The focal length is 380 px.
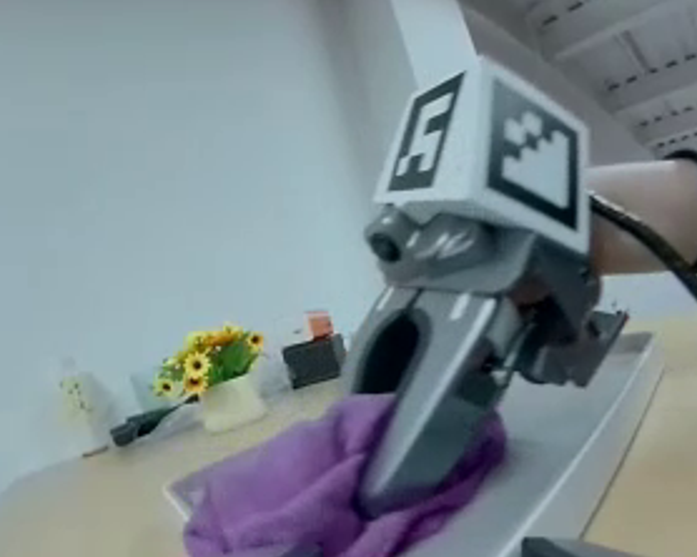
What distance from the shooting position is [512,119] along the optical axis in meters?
0.14

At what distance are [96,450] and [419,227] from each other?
87.0 centimetres

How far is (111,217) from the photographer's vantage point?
0.92 m

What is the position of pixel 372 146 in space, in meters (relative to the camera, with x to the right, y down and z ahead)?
(0.083, -0.514, 1.489)

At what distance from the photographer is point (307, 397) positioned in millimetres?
681

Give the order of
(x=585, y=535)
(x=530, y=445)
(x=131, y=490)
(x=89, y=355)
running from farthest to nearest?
(x=89, y=355) → (x=131, y=490) → (x=530, y=445) → (x=585, y=535)

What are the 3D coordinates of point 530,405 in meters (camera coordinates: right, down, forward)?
(0.144, 0.098, 0.266)

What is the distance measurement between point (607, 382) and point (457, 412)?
0.712 feet

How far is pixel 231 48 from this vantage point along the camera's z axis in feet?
4.00

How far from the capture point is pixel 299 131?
1307 mm

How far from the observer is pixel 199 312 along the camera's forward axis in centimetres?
98.0

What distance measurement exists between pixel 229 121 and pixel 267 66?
11.31 inches

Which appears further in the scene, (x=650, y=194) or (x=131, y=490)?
(x=131, y=490)

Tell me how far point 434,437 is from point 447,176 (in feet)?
0.33

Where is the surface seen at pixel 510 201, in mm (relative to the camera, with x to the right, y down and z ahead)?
(57, -30, 131)

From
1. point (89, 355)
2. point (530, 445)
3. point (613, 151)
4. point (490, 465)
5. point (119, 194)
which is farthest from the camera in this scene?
point (613, 151)

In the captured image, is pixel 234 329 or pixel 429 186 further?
pixel 234 329

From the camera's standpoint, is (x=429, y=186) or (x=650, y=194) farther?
(x=650, y=194)

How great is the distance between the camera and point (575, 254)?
14.0 cm

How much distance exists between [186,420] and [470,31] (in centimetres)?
269.0

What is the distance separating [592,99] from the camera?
3.75 m

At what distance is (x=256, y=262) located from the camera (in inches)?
43.64

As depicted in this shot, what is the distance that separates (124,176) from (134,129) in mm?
144
